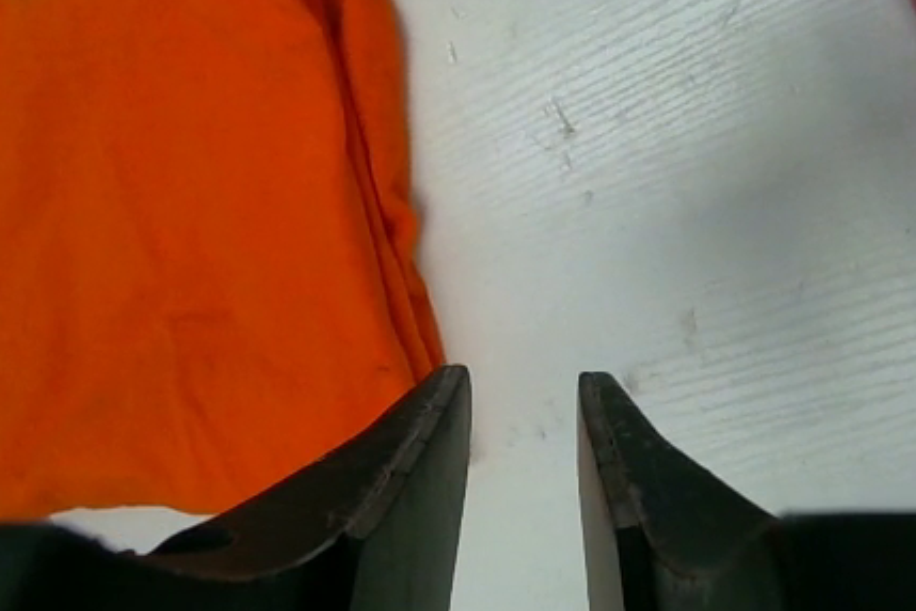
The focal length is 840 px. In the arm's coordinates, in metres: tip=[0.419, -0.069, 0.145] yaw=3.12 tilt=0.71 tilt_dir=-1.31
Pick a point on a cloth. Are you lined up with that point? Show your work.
Cloth: pixel (150, 289)
Going straight down, the gripper lands at: (630, 265)
Gap right in the image: about -0.174 m
Gap up in the image: about -0.014 m
Image right, in the arm's axes = (cos(yaw), sin(yaw)) = (cos(3.12), sin(3.12)) = (-1.000, 0.022)
Image up, in the arm's axes = (-sin(yaw), cos(yaw)) = (-0.022, -1.000)
Move = gap right * image right + gap up * image up = -0.174 * (-1.000, 0.022) + (-0.014) * (-0.022, -1.000) = (0.174, 0.010) m
Target = tip + move = (0.419, -0.069) + (0.174, 0.010) = (0.593, -0.059) m
Distance to move = sqrt(0.174^2 + 0.010^2) = 0.174 m
Lined up (within 0.02 m)? 0.174 >= 0.02, so no
